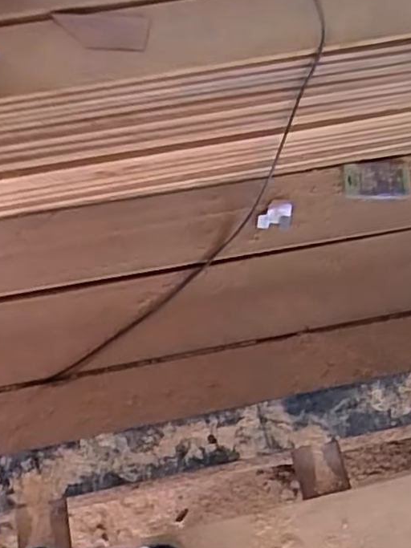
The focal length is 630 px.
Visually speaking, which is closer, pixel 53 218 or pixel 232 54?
pixel 232 54

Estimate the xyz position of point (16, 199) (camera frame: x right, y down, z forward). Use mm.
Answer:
(-431, -170, 1451)

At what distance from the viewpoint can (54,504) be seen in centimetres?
114.1

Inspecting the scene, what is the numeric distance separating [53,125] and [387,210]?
0.78 meters

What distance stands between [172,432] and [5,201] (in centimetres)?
66.8

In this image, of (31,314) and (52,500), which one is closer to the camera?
(52,500)

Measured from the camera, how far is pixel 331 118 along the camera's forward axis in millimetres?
1402

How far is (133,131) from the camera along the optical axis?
1329 mm

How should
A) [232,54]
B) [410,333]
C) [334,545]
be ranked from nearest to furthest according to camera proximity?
[334,545] → [232,54] → [410,333]

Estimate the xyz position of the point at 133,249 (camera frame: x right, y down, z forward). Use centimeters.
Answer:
(-16.4, -5.5, 144.8)

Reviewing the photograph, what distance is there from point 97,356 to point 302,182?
0.63 m

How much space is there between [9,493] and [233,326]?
21.67 inches

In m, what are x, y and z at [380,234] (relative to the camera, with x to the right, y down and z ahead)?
(0.410, -0.092, 1.457)

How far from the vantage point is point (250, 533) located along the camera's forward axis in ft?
3.56

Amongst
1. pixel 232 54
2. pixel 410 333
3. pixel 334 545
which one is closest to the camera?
pixel 334 545

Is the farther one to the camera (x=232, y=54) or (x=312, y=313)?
(x=312, y=313)

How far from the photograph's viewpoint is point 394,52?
1.30m

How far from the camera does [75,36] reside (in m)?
1.31

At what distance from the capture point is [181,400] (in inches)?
52.61

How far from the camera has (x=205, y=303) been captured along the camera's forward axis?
139.7 centimetres

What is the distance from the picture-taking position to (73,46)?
4.293 feet

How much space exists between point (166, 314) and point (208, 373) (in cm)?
15.9

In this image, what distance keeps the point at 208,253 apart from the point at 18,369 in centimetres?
48.4
